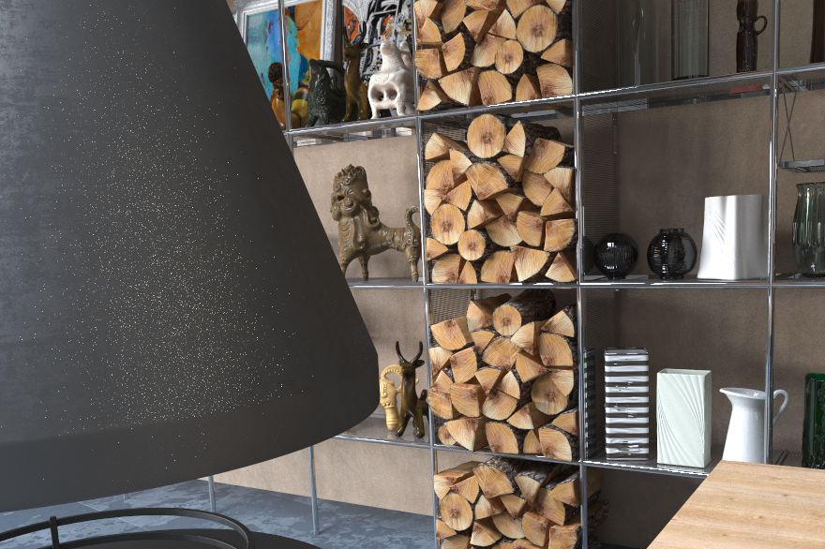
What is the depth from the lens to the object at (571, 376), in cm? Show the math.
Edges: (549, 377), (594, 350)
Physical size across the view ≈ 17.6 cm
Size in the image = √((594 - 549)² + (377 - 350)²) = 52 px
Focal length ≈ 830 px
Distance = focal length · physical size / size in the image = 830 · 17.6 / 52 = 280.9 cm
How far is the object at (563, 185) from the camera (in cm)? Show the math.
Edges: (571, 166), (571, 203)
Physical size across the view ≈ 11.9 cm
Size in the image = 203 - 166 = 37 px
Distance = focal length · physical size / size in the image = 830 · 11.9 / 37 = 266.9 cm
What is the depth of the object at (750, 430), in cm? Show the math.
Edges: (753, 389), (753, 462)
Physical size across the view ≈ 22.3 cm
Size in the image = 462 - 389 = 73 px
Distance = focal length · physical size / size in the image = 830 · 22.3 / 73 = 253.5 cm
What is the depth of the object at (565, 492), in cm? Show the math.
Edges: (541, 515), (599, 468)
Physical size across the view ≈ 25.8 cm
Size in the image = √((599 - 541)² + (515 - 468)²) = 75 px
Distance = focal length · physical size / size in the image = 830 · 25.8 / 75 = 285.5 cm
